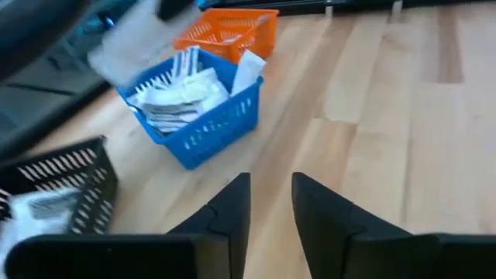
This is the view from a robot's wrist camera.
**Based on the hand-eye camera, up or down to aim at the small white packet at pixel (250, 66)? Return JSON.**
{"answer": "up"}

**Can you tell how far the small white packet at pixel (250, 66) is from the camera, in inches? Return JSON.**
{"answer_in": 9.7}

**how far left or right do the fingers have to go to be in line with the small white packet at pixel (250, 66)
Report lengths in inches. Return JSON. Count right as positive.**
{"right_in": -0.4}

